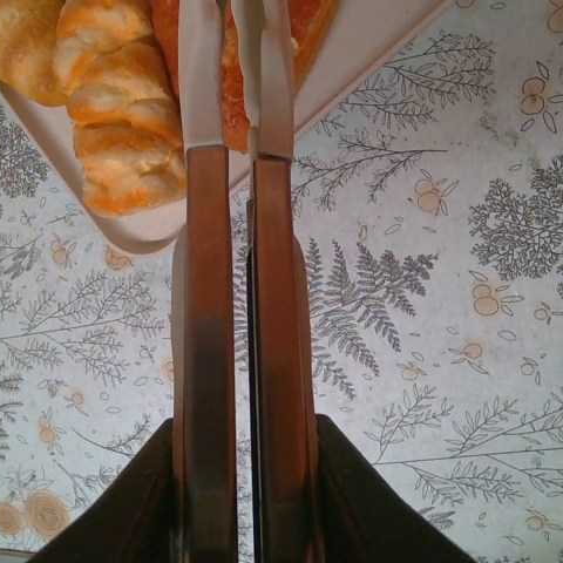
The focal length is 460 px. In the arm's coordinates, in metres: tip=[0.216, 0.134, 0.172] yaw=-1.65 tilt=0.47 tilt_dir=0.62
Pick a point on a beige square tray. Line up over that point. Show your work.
Beige square tray: pixel (364, 47)
Going straight down, the gripper lands at: (245, 438)
Offset right in the image ≈ 0.013 m
Offset up in the image ≈ 0.133 m
Image right, in the arm's axes = (cos(yaw), sin(yaw)) = (cos(-1.65), sin(-1.65)) = (-0.079, -0.997)
Image up, in the arm's axes = (-sin(yaw), cos(yaw)) = (0.997, -0.079)
Move = offset right × image right + offset up × image up = 0.013 × (-0.079, -0.997) + 0.133 × (0.997, -0.079) = (0.132, -0.023) m
Goal = tip + move = (0.216, 0.134) + (0.132, -0.023) = (0.348, 0.111) m
Length of the move = √(0.132² + (-0.023)²) = 0.134 m
Lined up to begin with (within 0.02 m)? 0.134 ≥ 0.02, so no
